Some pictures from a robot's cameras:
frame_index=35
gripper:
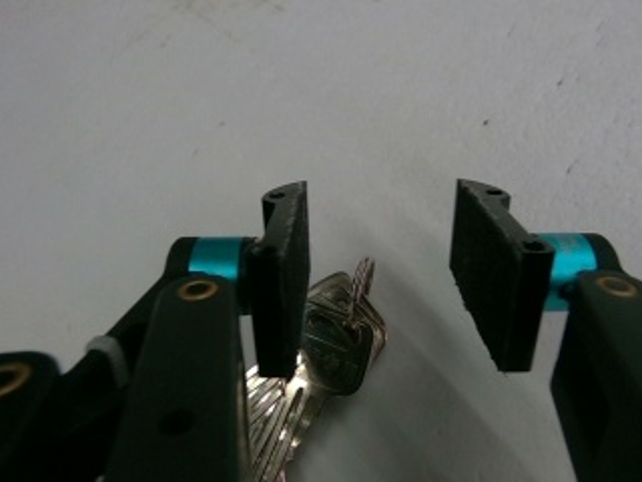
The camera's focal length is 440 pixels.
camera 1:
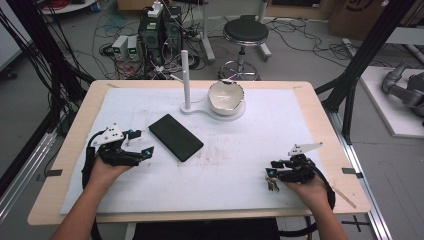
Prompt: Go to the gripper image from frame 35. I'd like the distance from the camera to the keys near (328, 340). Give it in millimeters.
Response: 115 mm

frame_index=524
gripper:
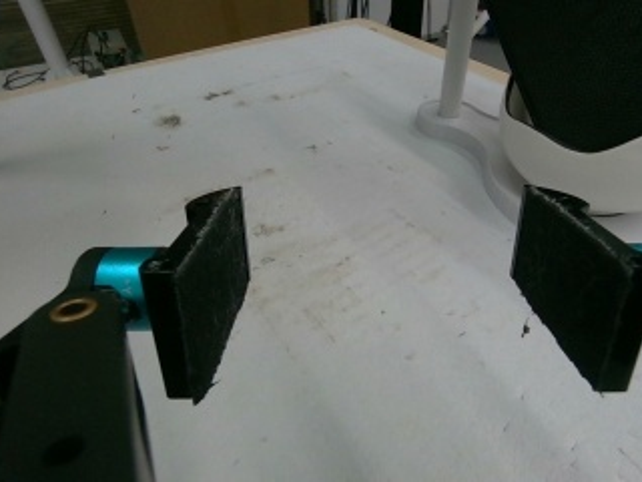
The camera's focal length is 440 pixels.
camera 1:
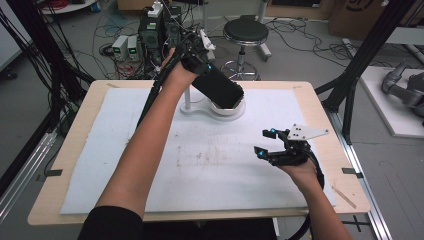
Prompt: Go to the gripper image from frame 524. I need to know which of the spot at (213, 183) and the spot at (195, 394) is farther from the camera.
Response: the spot at (213, 183)

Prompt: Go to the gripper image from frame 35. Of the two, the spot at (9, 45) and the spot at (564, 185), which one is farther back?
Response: the spot at (9, 45)

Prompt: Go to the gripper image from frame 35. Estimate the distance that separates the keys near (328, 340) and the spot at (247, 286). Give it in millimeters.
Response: 42 mm

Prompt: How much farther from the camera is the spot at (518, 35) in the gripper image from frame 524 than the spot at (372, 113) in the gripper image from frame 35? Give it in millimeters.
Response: 101 mm

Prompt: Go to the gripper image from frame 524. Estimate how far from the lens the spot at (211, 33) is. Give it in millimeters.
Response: 1814 mm

